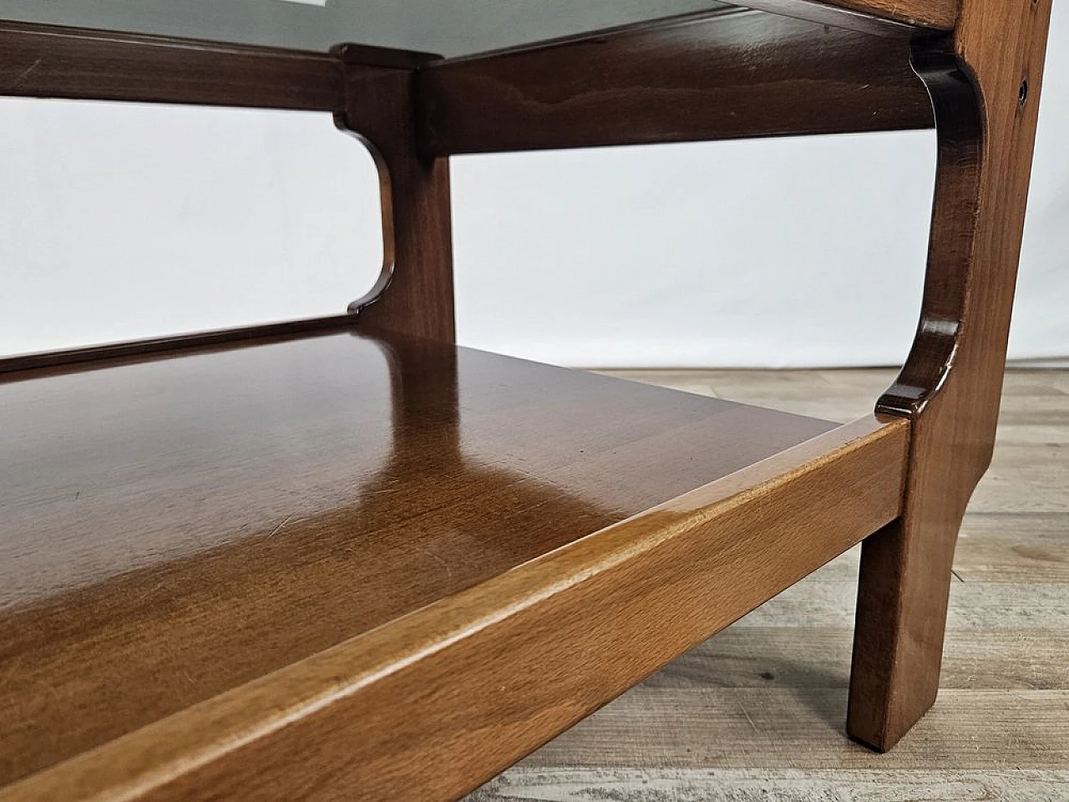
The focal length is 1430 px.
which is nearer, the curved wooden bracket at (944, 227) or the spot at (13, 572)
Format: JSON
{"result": "spot at (13, 572)"}
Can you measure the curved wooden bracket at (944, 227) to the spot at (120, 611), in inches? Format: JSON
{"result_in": 17.5}
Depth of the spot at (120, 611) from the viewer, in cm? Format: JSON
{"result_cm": 56.4}
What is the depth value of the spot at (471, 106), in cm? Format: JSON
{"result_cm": 100.9}
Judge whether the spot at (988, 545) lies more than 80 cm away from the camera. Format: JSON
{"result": true}
